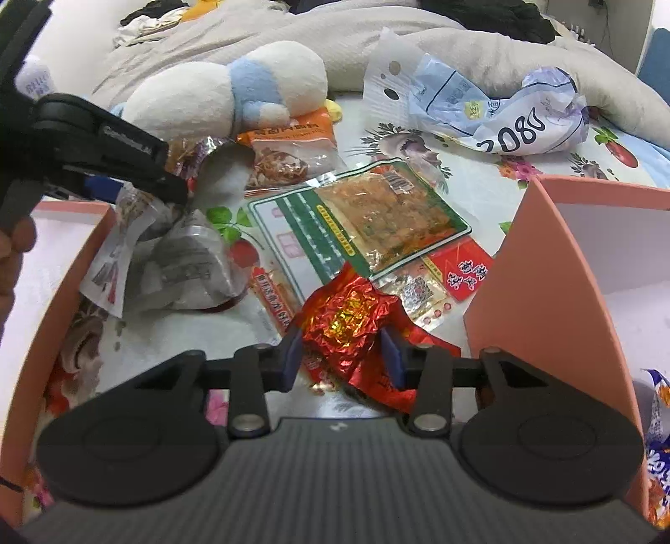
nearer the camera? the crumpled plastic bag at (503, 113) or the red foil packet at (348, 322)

the red foil packet

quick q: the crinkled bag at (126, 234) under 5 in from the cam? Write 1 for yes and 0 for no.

0

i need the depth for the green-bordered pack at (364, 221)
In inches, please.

about 8.9 in

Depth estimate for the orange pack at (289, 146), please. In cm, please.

about 25.2 cm

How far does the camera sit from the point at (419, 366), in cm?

about 8.9 cm

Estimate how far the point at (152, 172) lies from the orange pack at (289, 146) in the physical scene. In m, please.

about 0.128 m

